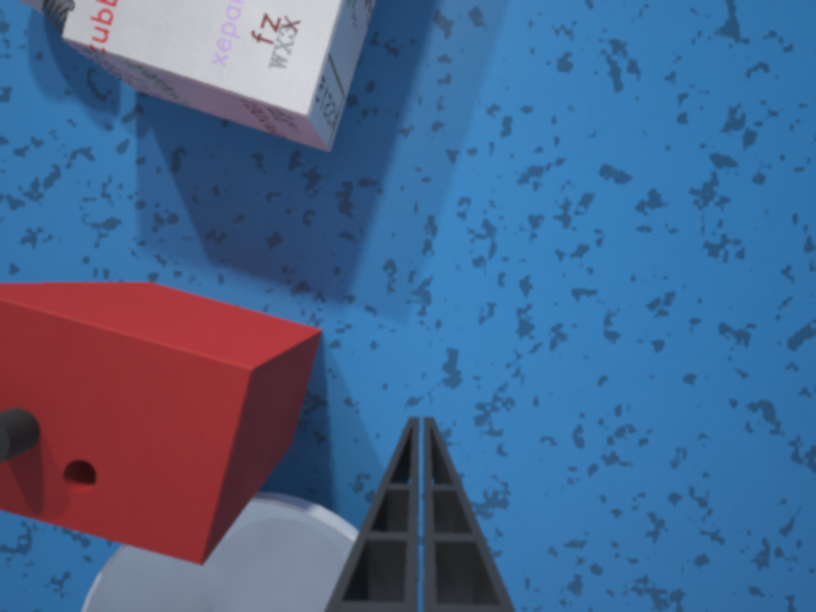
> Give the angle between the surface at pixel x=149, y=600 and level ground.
about 51°
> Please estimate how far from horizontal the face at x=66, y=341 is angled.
about 0°
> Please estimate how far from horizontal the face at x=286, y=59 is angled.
about 0°
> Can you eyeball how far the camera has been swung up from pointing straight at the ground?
about 3°
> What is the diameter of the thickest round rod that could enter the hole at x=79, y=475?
about 0.3 in
